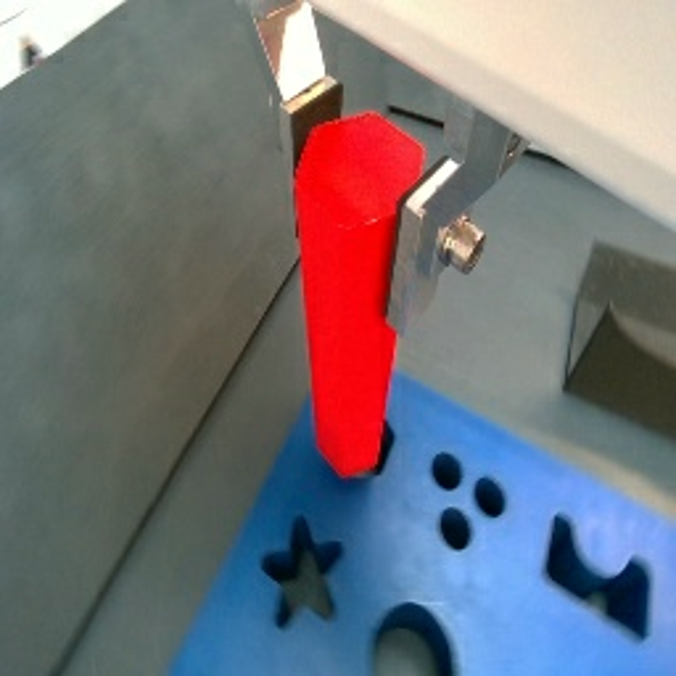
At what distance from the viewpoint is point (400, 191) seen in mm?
120

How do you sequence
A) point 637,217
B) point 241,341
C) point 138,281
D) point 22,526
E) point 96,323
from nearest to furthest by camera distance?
point 22,526 < point 96,323 < point 138,281 < point 241,341 < point 637,217

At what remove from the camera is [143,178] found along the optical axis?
297 millimetres

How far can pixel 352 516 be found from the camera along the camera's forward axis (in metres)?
0.24

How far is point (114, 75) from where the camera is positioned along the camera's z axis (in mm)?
284

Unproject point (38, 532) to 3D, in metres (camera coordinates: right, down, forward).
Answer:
(-0.174, 0.086, 0.244)

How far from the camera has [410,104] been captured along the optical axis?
529mm

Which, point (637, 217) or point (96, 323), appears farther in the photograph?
point (637, 217)

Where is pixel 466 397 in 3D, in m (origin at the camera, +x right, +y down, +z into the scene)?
(0.109, 0.034, 0.332)

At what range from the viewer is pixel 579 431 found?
1.031 ft

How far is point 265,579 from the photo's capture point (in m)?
0.23

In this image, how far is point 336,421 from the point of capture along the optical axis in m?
0.19

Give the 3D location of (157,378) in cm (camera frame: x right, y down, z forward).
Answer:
(-12.6, 2.1, 30.1)

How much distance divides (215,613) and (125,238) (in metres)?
0.19

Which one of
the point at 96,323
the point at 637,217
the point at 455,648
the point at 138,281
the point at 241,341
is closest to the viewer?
the point at 455,648

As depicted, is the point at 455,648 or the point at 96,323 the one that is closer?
the point at 455,648

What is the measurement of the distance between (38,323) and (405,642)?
0.871 ft

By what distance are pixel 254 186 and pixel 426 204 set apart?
286mm

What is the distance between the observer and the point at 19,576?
9.34 inches

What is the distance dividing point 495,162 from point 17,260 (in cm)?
26.6

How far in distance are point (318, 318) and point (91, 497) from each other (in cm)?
20.7

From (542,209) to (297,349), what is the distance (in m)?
0.28

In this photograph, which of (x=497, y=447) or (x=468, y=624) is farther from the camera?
(x=497, y=447)
